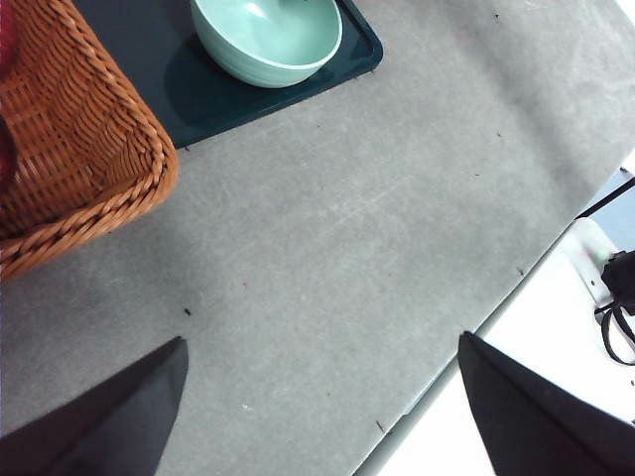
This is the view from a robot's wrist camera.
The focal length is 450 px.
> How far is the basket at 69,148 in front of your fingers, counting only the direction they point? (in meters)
0.188 m.
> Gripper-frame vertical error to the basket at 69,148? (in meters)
Up 0.024 m.
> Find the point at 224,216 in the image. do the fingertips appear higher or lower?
Lower.
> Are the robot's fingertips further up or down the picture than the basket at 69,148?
Down.
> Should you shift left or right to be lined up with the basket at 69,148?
Left.
